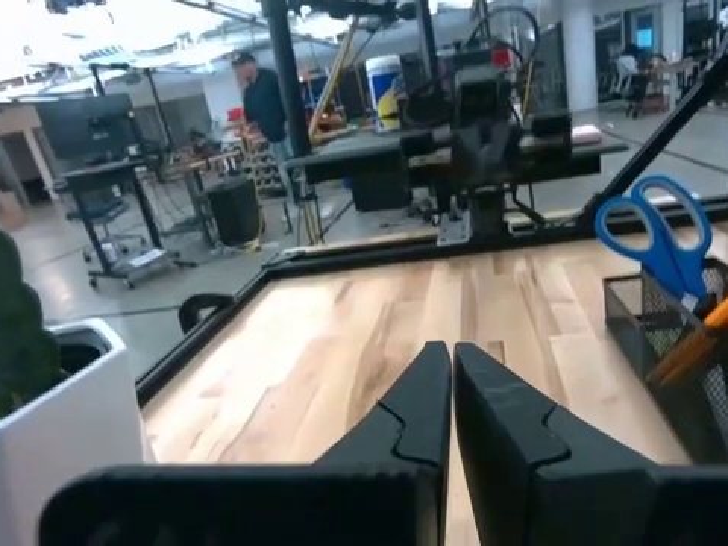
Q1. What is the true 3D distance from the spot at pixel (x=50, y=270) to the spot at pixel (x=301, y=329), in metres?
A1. ~4.042 metres

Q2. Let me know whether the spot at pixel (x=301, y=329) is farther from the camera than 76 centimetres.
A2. No

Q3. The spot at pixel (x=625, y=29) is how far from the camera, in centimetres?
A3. ~302.8 centimetres

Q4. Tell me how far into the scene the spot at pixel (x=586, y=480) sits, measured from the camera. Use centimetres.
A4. ~4.4 centimetres

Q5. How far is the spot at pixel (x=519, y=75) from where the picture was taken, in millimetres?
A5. ~504 millimetres

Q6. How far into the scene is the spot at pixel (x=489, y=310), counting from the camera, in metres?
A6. ~0.439 metres

